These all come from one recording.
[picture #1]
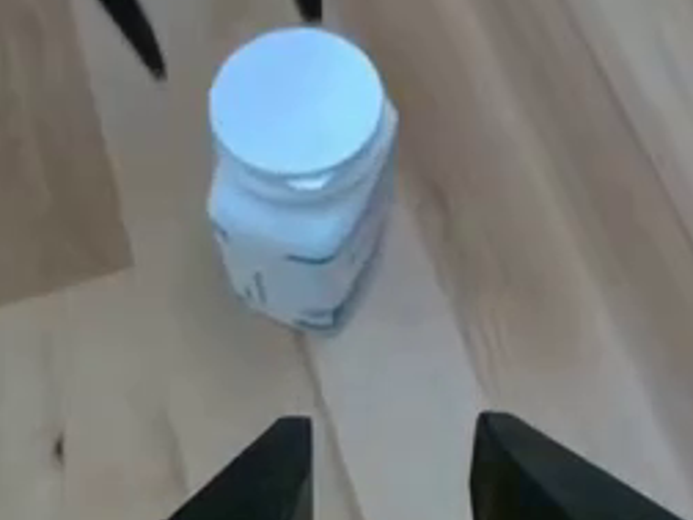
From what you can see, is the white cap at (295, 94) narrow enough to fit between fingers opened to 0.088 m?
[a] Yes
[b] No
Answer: [a] Yes
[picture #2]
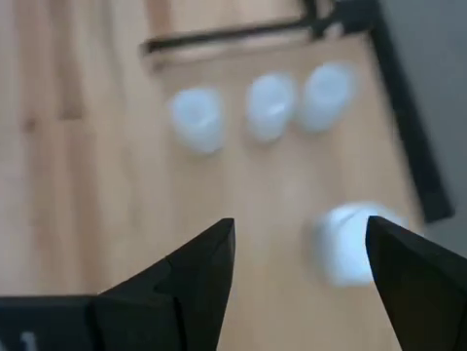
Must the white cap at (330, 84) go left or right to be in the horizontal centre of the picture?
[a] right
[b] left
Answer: [b] left
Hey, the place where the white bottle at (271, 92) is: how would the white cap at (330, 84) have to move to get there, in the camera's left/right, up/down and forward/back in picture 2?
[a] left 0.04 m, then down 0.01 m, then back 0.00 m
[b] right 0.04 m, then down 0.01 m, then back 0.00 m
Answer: [a] left 0.04 m, then down 0.01 m, then back 0.00 m
